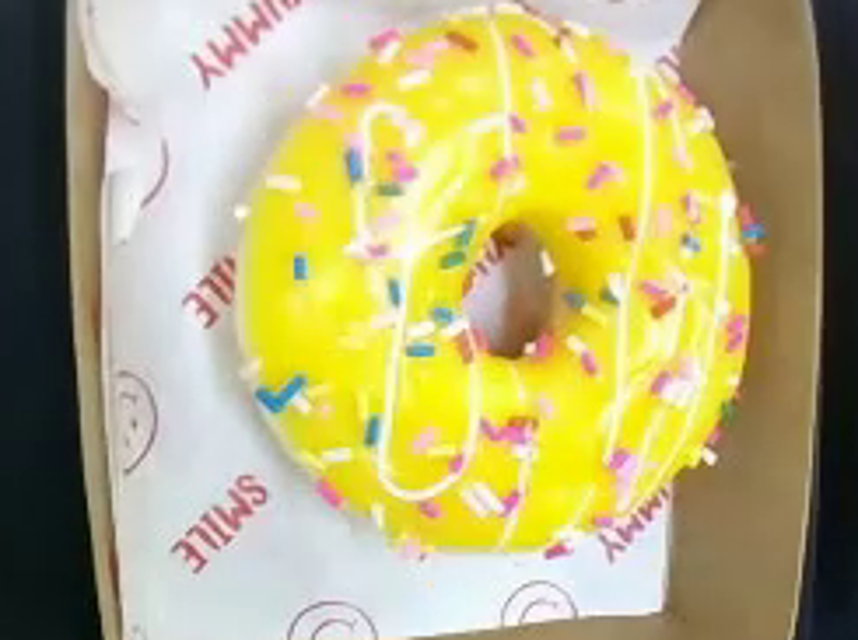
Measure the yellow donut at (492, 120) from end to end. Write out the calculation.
Real size ≈ 9.2 cm
Opposite edges: (499, 5), (499, 550)
Size in pixels = 550 − 5 = 545 px
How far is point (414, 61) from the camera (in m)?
0.192
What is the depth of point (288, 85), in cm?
21.9
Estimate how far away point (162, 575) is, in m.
0.236
